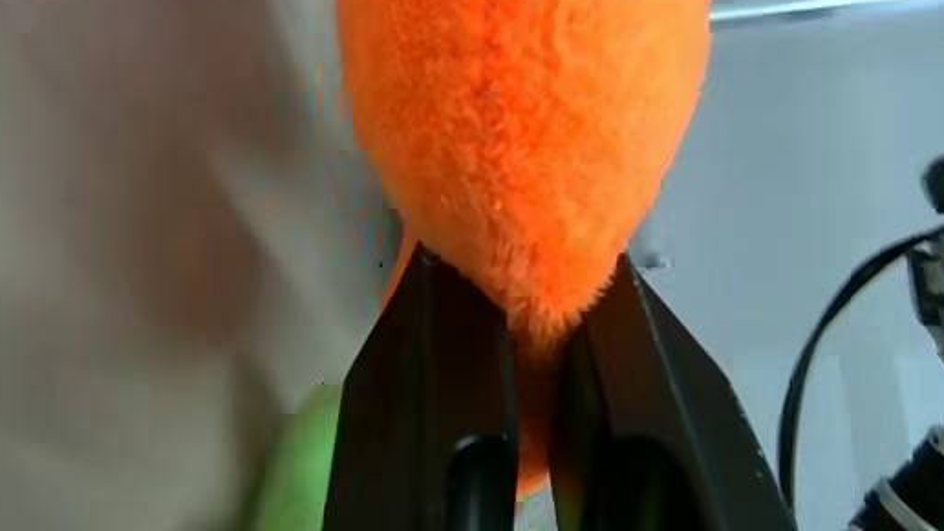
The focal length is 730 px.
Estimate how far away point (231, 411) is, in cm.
13.3
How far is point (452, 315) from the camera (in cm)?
6.6
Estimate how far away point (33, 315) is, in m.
0.095
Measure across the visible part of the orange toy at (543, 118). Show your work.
Actual span: about 3.2 cm
Opposite edges: (354, 118), (690, 118)
Span in pixels = 690 - 354 = 336 px
